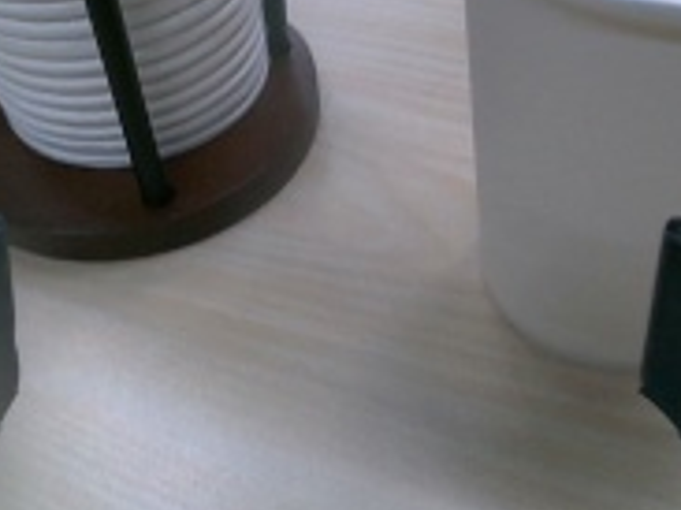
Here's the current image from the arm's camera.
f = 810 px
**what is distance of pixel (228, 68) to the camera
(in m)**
~0.197 metres.

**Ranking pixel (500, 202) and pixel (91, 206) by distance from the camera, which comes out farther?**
Pixel (91, 206).

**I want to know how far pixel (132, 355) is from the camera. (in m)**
~0.178 metres.

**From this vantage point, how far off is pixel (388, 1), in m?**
~0.263 metres.

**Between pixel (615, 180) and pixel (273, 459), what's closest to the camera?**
Pixel (615, 180).

